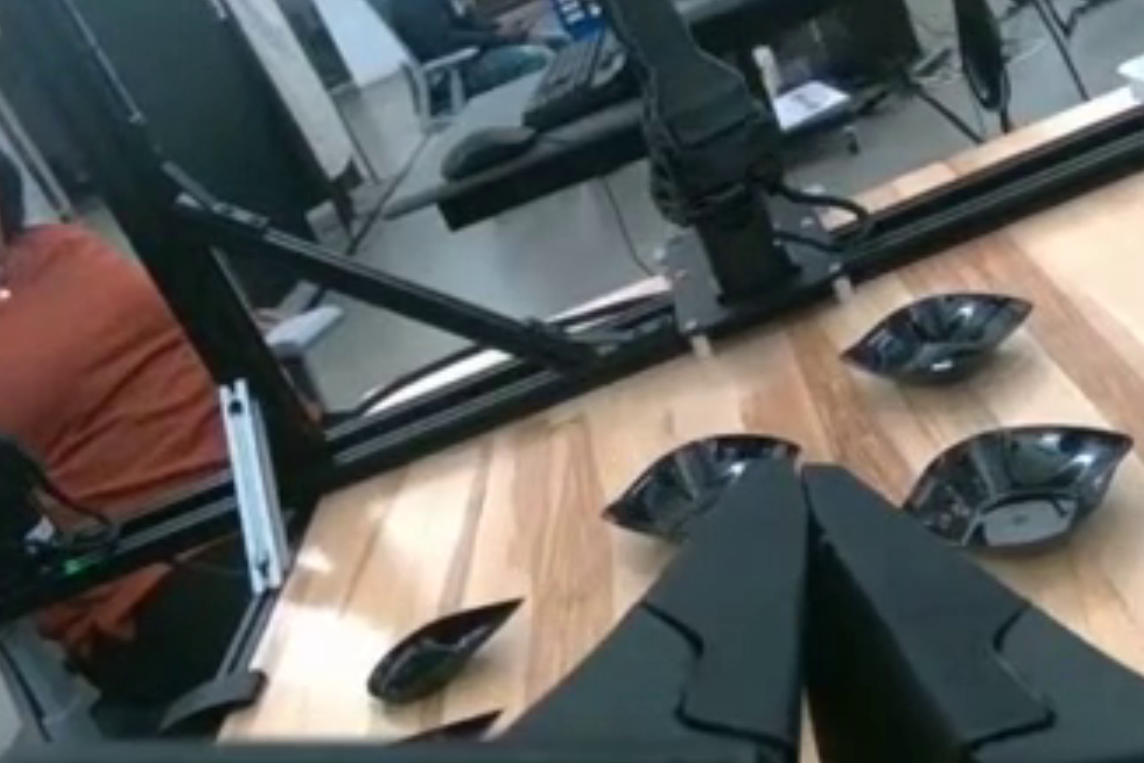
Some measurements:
Question: Can you tell me which is farther away, the rounder dark plate at pixel 683,481 or the glossy black angular mini plate at pixel 1012,484? Answer in JSON.
Answer: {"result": "rounder dark plate"}

Question: Hey, how wide's the glossy black angular mini plate at pixel 1012,484? Report lengths in centimetres. Answer in JSON.
Answer: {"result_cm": 8.9}

